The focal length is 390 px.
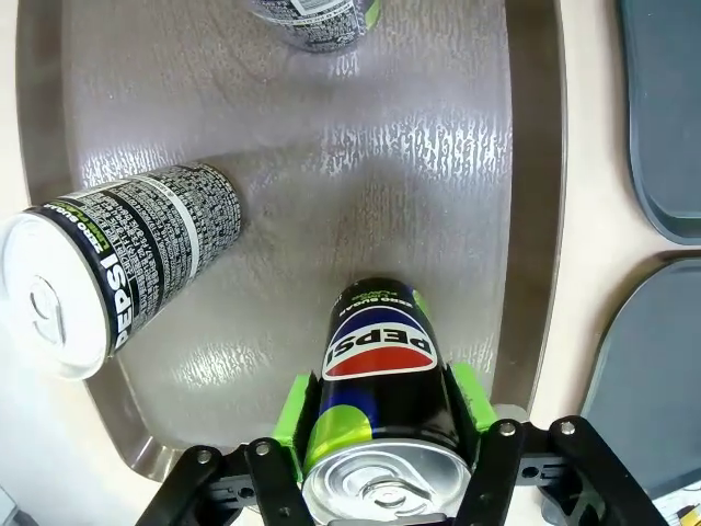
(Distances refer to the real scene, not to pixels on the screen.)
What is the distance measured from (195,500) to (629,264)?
245 millimetres

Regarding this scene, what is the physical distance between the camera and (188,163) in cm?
18.0

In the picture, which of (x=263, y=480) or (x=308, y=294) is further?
(x=308, y=294)

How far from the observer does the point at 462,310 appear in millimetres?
213

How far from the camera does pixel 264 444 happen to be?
9.8cm

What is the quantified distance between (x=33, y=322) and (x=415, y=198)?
6.64 inches

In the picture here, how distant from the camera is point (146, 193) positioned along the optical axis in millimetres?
118

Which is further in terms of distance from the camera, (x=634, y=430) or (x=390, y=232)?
(x=634, y=430)

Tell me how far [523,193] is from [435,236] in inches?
1.97

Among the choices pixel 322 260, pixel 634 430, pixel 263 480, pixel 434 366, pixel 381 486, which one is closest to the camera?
pixel 263 480

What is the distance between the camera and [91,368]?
0.093 meters

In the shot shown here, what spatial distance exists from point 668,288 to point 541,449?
0.642 ft

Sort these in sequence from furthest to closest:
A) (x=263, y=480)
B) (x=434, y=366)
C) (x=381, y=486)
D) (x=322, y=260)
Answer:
(x=322, y=260) → (x=434, y=366) → (x=381, y=486) → (x=263, y=480)

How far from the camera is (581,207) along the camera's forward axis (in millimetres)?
190

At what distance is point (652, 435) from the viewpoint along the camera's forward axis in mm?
259

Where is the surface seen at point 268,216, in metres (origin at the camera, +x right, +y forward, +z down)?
(-0.045, 0.196, -0.034)

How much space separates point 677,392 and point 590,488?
0.883ft

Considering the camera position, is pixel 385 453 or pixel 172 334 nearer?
pixel 385 453

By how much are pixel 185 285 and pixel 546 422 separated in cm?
24.8

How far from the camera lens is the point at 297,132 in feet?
0.586

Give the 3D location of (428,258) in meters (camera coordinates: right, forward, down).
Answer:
(0.037, 0.202, -0.013)

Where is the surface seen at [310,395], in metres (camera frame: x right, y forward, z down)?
(-0.016, 0.131, 0.039)

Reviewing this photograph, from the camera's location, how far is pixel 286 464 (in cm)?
9.1
